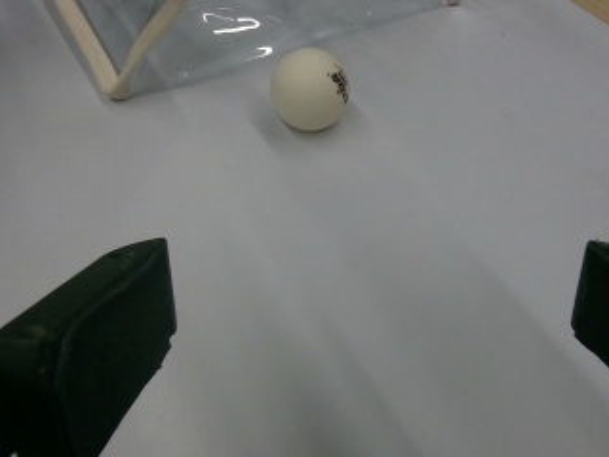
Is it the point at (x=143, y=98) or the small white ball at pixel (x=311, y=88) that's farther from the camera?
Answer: It's the point at (x=143, y=98).
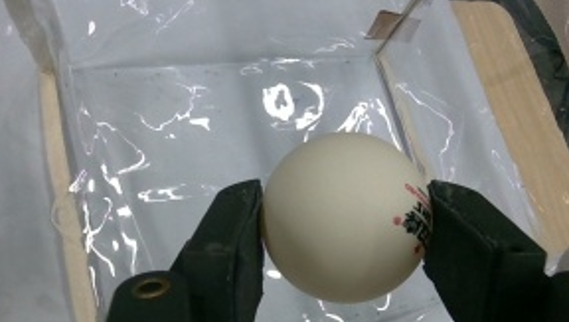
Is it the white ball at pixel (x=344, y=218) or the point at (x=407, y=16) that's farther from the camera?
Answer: It's the point at (x=407, y=16).
